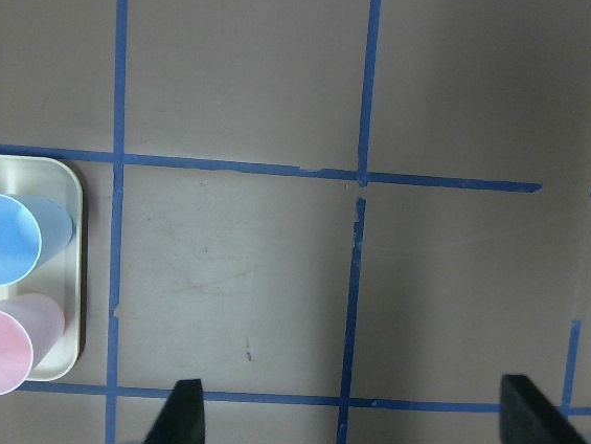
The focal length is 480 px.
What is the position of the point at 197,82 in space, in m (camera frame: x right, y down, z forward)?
(-0.095, -0.136, 0.472)

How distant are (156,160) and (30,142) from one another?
12.1 cm

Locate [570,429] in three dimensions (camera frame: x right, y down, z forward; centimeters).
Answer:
(6.5, 4.9, 11.3)

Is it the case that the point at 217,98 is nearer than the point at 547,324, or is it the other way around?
the point at 217,98

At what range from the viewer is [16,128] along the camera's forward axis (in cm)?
47.5

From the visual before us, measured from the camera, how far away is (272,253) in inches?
19.50

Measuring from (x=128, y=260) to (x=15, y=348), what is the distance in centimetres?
12.2

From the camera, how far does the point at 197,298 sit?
0.50 metres

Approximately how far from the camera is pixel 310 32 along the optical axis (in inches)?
18.37

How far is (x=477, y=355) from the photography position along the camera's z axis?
1.680 feet

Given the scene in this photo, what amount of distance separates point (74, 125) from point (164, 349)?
241mm

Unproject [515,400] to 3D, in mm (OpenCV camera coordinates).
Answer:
(61, 50, 134)

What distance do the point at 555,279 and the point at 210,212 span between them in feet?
1.20

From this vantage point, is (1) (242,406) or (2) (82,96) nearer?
(2) (82,96)

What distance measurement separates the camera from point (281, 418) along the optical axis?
519mm

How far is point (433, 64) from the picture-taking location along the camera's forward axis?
0.47m

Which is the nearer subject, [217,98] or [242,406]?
[217,98]

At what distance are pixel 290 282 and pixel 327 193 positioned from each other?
0.10m

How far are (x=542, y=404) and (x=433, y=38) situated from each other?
1.373 ft

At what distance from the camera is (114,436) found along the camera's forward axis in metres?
0.52

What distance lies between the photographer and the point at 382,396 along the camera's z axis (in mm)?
517
